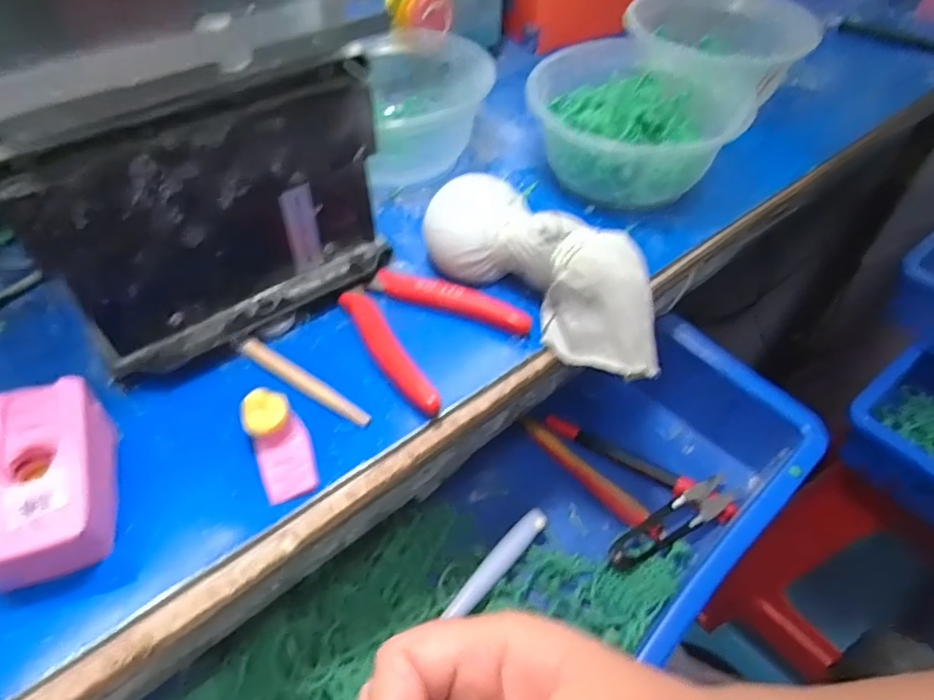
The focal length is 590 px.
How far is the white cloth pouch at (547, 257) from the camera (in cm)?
31.6
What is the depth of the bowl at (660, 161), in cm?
38.8
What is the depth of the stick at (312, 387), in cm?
29.1
